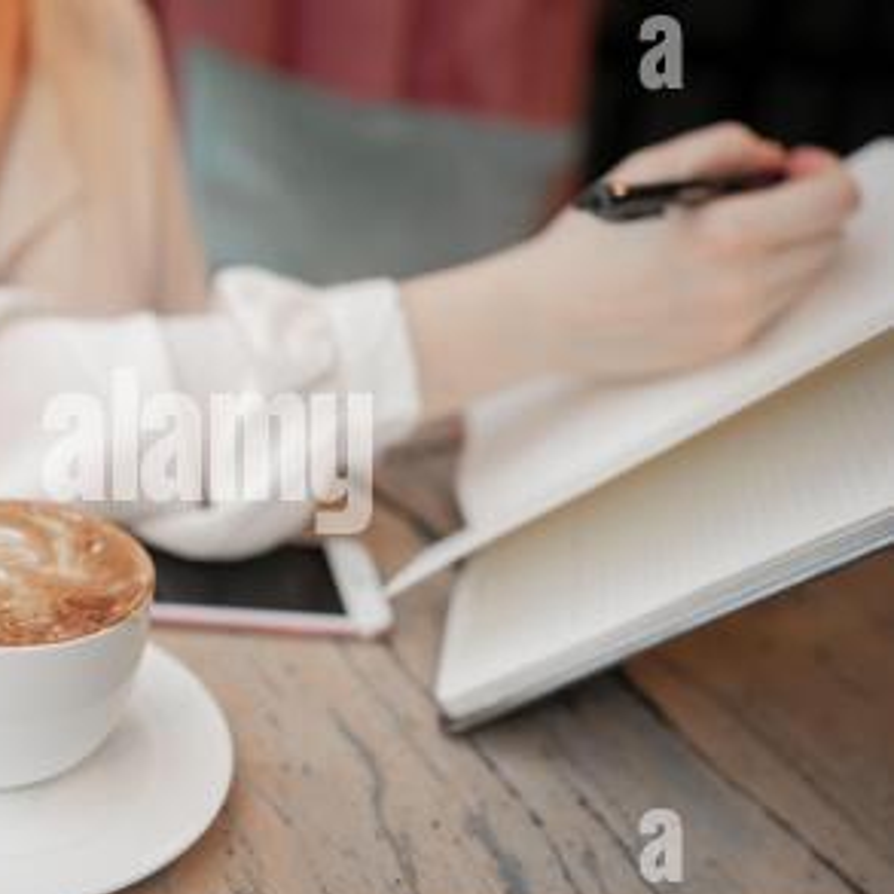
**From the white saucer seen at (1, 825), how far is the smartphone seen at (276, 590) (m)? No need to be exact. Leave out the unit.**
0.19

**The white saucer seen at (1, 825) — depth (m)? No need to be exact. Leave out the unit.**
0.62

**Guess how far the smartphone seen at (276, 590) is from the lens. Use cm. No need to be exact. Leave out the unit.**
78

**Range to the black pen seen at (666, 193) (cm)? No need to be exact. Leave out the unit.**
80

